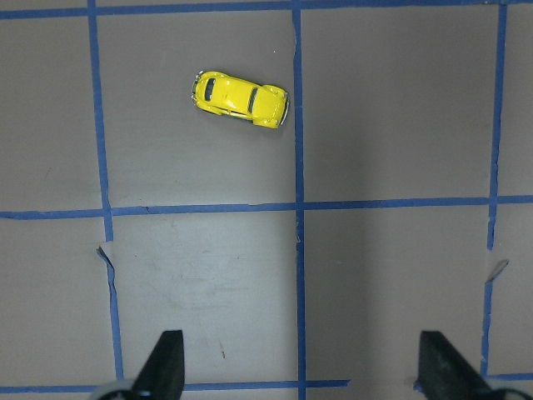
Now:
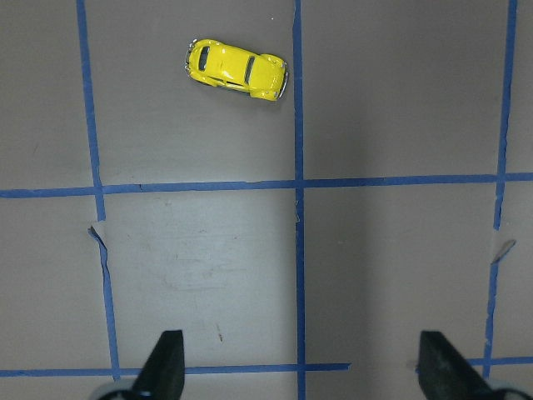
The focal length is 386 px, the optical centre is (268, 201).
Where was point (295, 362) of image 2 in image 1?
[295, 378]
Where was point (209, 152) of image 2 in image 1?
[213, 176]
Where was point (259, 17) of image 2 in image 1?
[261, 50]
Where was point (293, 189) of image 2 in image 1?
[294, 211]
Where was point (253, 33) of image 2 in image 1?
[256, 65]
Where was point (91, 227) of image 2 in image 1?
[99, 247]
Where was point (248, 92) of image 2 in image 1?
[251, 121]
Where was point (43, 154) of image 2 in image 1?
[55, 178]
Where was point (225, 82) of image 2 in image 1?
[229, 112]
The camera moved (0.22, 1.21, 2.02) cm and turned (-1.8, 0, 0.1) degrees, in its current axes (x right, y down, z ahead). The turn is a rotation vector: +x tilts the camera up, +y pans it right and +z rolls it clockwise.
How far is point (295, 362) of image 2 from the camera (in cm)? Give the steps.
In image 1: (295, 378)
Lens distortion: small
Without the rotation = (295, 378) rotated by (1.8, 0, -0.1) degrees = (295, 363)
Disparity in y = 363 - 362 = 1 px, too small to triangulate
Estimated depth ≈ 49.9 cm
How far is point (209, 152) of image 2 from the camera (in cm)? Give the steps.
In image 1: (213, 176)
Lens distortion: small
Without the rotation = (213, 176) rotated by (1.8, 0, -0.1) degrees = (213, 164)
Disparity in y = 164 - 152 = 12 px
Pixels from centre = 164 - 201 = -37 px
Depth = (focal length × move down - pixels from centre × move ahead) / disparity = (386 × 1.21 - (-37) × 2.02) / 12 = (467.06 - (-74.74)) / 12 = 541.8 / 12 = 45.1 cm
